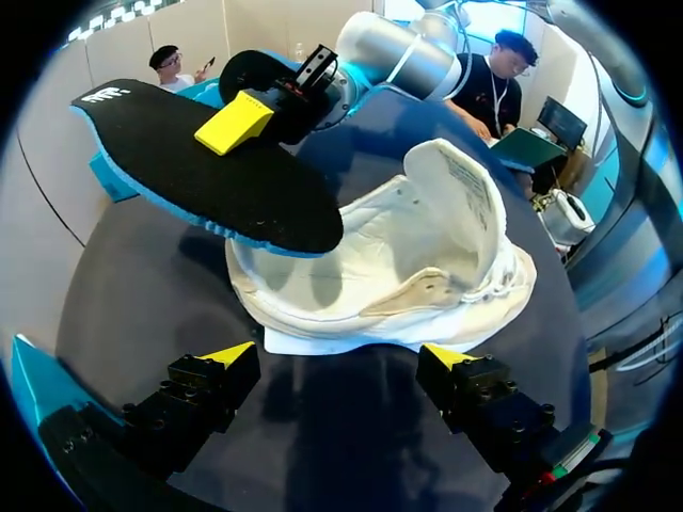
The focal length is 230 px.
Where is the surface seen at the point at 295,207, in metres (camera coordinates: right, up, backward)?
(-0.021, 0.025, -0.103)

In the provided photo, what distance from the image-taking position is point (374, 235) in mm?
176

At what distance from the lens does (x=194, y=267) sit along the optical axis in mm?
239

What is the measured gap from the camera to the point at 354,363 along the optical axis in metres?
0.187

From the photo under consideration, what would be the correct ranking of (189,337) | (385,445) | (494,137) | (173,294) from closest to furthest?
(385,445) → (189,337) → (173,294) → (494,137)

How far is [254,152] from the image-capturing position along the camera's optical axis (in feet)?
0.340

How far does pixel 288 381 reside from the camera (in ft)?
0.578

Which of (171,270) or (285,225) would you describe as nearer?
(285,225)

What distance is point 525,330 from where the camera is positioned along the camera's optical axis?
19.2 cm

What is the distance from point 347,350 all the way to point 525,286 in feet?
0.585

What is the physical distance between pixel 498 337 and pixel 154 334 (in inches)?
15.45

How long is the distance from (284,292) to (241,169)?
7.6cm

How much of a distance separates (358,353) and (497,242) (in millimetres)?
157

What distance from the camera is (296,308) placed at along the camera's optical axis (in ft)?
0.416

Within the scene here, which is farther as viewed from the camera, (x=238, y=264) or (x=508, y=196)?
(x=508, y=196)

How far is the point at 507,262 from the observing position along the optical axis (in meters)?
0.128

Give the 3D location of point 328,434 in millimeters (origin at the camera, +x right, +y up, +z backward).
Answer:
(-10, -148, -150)

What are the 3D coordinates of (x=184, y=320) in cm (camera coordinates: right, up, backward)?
(-17.2, -6.6, -20.1)

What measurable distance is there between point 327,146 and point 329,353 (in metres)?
0.349

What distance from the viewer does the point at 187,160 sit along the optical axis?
7.2 cm

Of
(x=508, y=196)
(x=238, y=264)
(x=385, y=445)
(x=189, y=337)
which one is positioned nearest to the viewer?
(x=238, y=264)

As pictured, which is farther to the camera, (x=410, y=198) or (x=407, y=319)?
(x=410, y=198)

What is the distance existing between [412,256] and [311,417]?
0.543 feet
